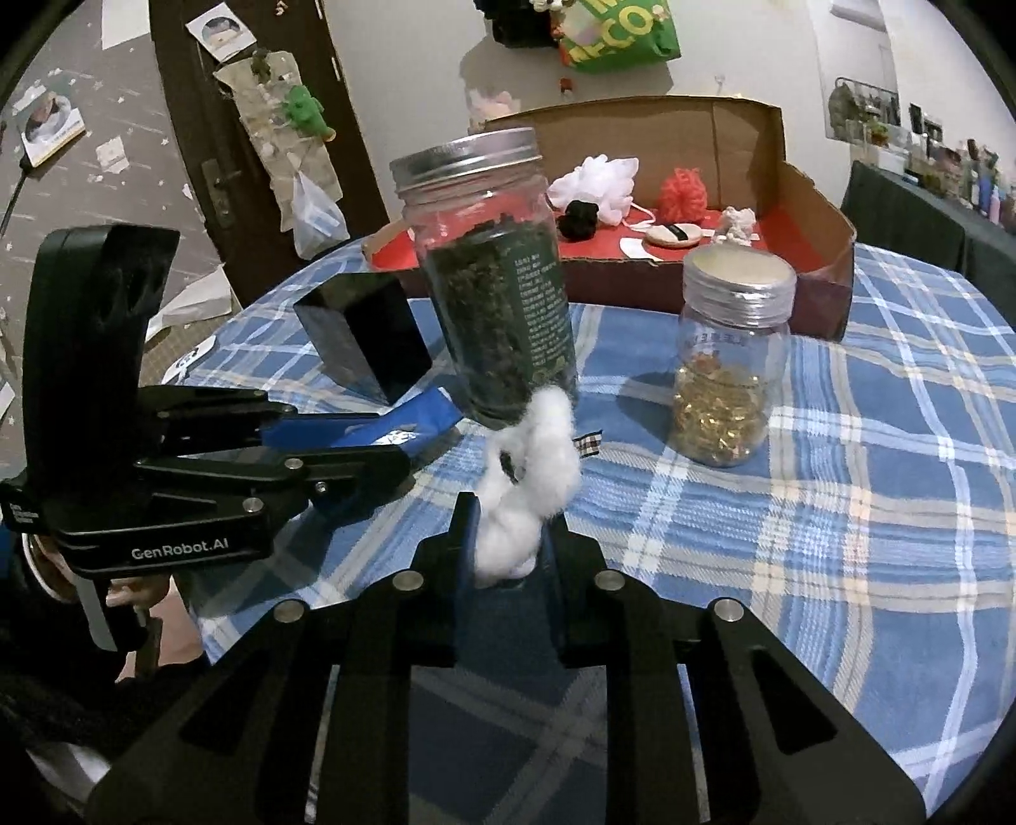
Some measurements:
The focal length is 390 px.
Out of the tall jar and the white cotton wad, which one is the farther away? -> the tall jar
